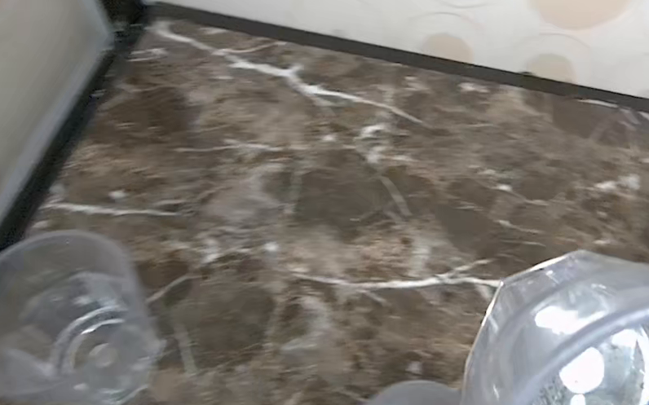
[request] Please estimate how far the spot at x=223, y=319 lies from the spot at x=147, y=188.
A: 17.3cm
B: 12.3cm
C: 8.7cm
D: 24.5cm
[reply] B
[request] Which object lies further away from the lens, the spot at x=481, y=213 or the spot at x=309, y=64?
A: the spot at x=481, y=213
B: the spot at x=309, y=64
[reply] B
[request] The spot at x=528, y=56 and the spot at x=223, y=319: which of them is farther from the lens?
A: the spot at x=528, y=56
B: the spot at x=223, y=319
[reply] A
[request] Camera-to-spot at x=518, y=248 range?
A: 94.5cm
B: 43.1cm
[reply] B
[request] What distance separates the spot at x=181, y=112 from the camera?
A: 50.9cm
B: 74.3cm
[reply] A
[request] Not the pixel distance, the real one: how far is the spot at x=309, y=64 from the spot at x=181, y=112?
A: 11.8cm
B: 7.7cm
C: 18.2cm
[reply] A
